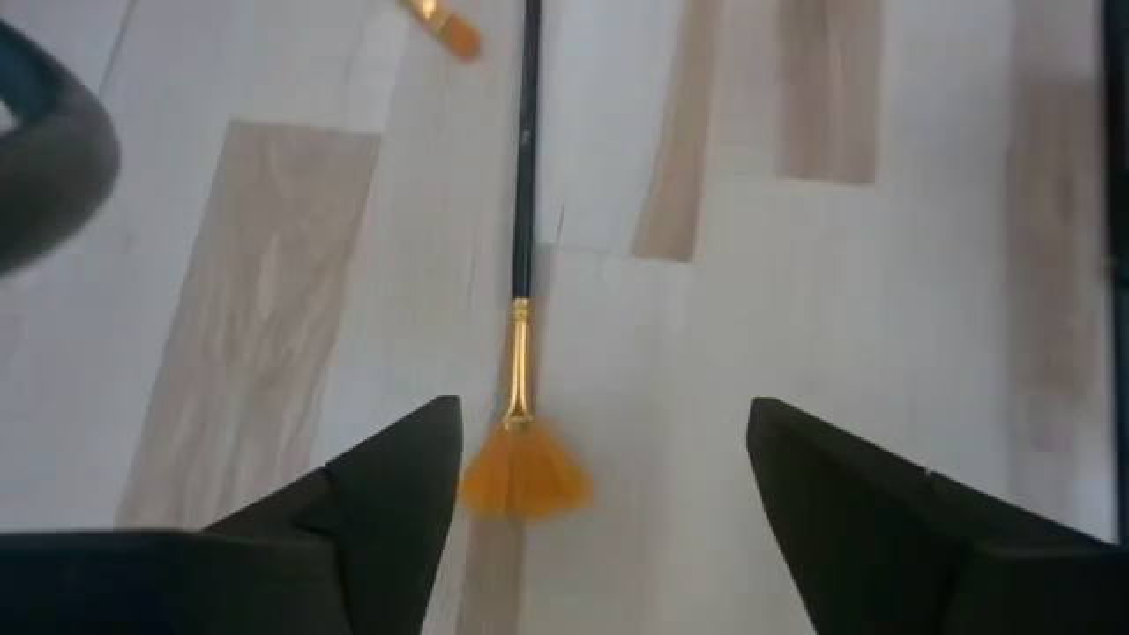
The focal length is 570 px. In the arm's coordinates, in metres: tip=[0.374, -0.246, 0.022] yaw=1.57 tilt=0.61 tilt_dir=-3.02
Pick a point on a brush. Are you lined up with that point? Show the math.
Brush: pixel (523, 478)
Going straight down, the gripper lands at: (620, 434)
Offset right in the picture ≈ -0.024 m
Offset up in the picture ≈ -0.011 m
Picture right, in the arm's axes = (cos(yaw), sin(yaw)) = (cos(1.57), sin(1.57)) = (0.001, 1.000)
Picture up, in the arm's axes = (-sin(yaw), cos(yaw)) = (-1.000, 0.001)
Move = offset right · picture right + offset up · picture up = -0.024 · (0.001, 1.000) + (-0.011) · (-1.000, 0.001) = (0.011, -0.024) m
Goal = tip + move = (0.374, -0.246) + (0.011, -0.024) = (0.385, -0.270) m
Distance to move = √(0.011² + (-0.024)²) = 0.026 m
Lined up (within 0.02 m)? 0.026 ≥ 0.02, so no
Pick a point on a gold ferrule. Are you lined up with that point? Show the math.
Gold ferrule: pixel (519, 413)
Going straight down, the gripper lands at: (620, 434)
Offset right in the picture ≈ -0.025 m
Offset up in the picture ≈ 0.005 m
Picture right, in the arm's axes = (cos(yaw), sin(yaw)) = (cos(1.57), sin(1.57)) = (0.001, 1.000)
Picture up, in the arm's axes = (-sin(yaw), cos(yaw)) = (-1.000, 0.001)
Move = offset right · picture right + offset up · picture up = -0.025 · (0.001, 1.000) + 0.005 · (-1.000, 0.001) = (-0.005, -0.025) m
Goal = tip + move = (0.374, -0.246) + (-0.005, -0.025) = (0.369, -0.271) m
Distance to move = √((-0.005)² + (-0.025)²) = 0.025 m
Lined up (within 0.02 m)? 0.025 ≥ 0.02, so no
